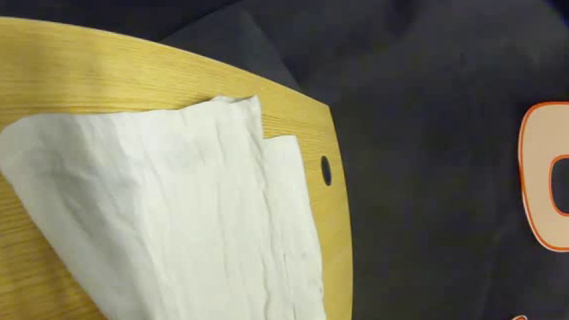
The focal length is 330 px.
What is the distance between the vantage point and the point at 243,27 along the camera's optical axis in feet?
1.90

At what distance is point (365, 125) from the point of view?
71.5 centimetres

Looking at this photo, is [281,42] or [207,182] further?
[281,42]

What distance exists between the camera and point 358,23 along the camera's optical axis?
0.58 meters

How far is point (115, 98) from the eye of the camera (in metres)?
0.18

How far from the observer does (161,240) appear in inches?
7.47

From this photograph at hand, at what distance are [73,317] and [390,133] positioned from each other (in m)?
0.69

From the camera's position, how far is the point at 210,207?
0.788 ft

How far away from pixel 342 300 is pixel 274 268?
0.36 metres

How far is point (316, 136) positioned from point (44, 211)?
461 mm

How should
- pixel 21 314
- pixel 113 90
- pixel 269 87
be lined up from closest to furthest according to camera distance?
pixel 21 314, pixel 113 90, pixel 269 87

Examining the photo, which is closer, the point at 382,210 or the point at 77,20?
the point at 77,20

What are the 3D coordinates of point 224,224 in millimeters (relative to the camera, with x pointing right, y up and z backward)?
(-48, -60, -252)

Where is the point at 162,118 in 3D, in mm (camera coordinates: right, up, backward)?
(-83, 35, -212)

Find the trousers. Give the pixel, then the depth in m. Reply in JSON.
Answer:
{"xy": [199, 225], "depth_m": 0.227}

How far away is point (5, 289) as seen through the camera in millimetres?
94

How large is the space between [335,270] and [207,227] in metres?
0.39

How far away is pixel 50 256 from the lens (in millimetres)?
122
